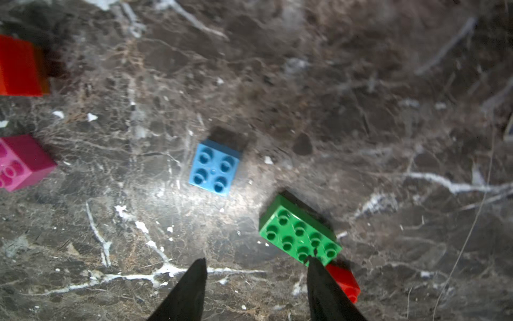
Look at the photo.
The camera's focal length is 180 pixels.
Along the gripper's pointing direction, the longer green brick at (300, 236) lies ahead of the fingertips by 1.7 inches.
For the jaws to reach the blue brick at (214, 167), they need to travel 1.2 inches to the left, 1.0 inches up and 2.3 inches forward.
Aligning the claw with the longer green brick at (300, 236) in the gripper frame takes 1.4 inches to the right and 1.0 inches down.
